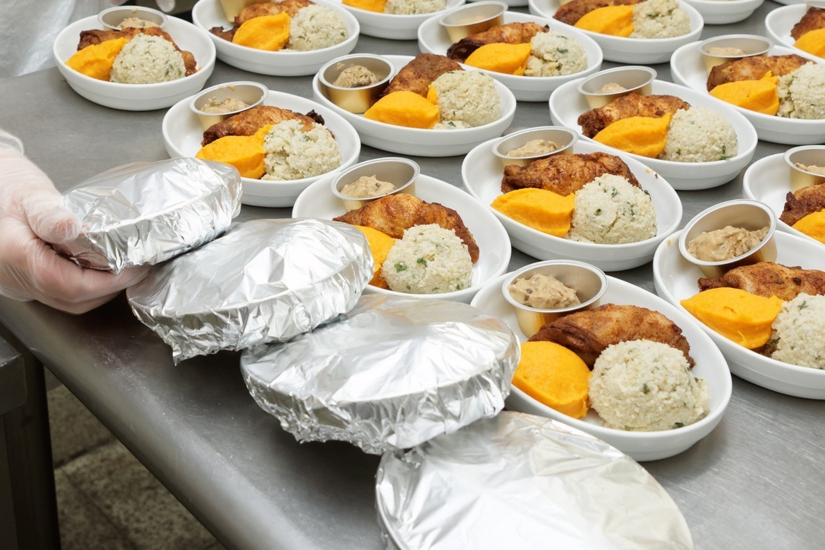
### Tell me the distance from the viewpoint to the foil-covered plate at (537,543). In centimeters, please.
80.4

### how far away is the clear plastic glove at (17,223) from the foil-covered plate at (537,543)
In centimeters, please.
41.8

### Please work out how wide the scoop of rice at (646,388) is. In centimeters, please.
7.5

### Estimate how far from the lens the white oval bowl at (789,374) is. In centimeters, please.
95.9

